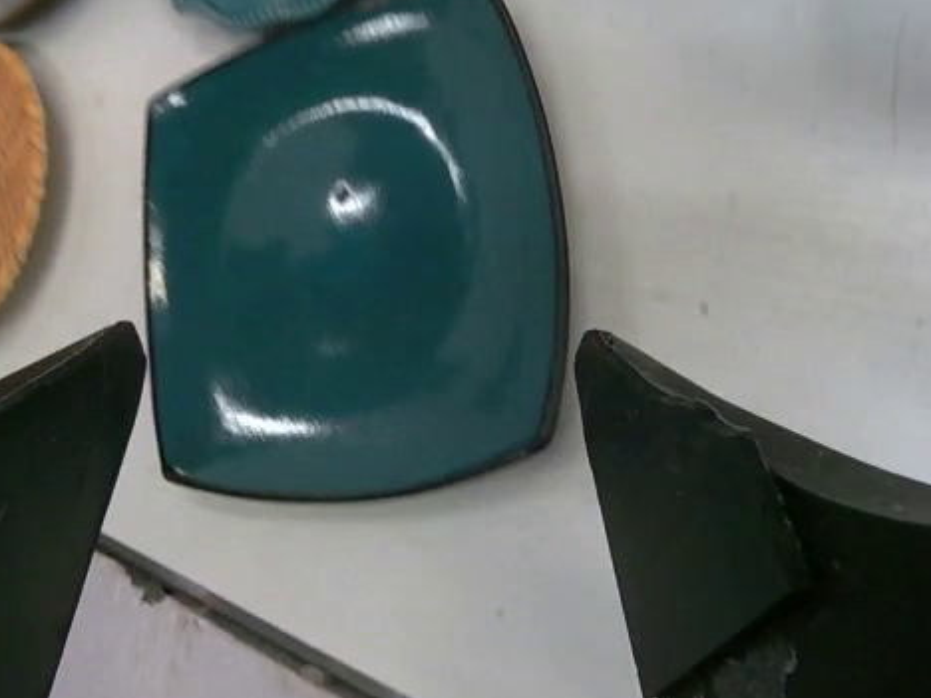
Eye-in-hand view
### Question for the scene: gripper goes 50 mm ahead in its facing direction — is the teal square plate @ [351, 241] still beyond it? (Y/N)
Y

